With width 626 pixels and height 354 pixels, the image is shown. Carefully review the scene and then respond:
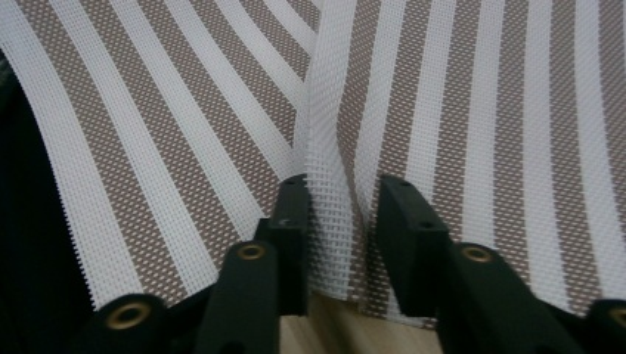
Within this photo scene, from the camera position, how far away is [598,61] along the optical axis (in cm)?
14.9

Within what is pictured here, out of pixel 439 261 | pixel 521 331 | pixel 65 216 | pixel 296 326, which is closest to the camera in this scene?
pixel 521 331

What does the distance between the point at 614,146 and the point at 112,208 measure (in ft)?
0.63

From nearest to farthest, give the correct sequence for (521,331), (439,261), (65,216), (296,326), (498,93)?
1. (521,331)
2. (439,261)
3. (296,326)
4. (65,216)
5. (498,93)

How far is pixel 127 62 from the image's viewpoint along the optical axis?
0.15m

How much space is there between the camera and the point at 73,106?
137 millimetres

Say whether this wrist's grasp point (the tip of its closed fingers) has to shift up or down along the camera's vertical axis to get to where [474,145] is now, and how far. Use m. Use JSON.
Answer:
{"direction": "up", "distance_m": 0.021}

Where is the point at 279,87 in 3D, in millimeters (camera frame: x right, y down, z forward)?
(-14, -40, 143)

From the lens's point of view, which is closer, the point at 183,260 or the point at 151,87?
the point at 183,260

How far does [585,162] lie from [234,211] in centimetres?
13.0

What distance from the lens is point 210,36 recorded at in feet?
0.51

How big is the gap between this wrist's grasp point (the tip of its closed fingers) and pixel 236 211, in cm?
3.5

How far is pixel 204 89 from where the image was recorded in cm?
14.3

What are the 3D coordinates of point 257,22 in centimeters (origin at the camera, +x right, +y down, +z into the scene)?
(-2.7, -7.9, 16.2)

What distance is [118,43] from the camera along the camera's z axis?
0.15 metres

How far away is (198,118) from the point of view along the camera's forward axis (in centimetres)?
13.5

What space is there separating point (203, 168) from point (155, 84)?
5.1 centimetres

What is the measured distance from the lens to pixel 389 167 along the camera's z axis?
11.6 centimetres

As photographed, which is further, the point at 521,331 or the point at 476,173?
the point at 476,173

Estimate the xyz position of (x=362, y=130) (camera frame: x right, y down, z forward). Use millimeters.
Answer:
(20, -19, 127)

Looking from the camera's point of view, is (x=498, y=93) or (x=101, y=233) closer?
(x=101, y=233)

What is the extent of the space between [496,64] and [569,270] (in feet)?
0.32

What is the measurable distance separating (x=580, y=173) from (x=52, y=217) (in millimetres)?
196

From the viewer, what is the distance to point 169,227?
0.375ft

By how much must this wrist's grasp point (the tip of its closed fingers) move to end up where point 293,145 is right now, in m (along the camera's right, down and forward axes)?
(-0.016, -0.020, 0.002)

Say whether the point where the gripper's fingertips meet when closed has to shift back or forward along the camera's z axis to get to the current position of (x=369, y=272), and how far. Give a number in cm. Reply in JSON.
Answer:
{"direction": "back", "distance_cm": 1.9}

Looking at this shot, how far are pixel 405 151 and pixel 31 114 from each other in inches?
6.26
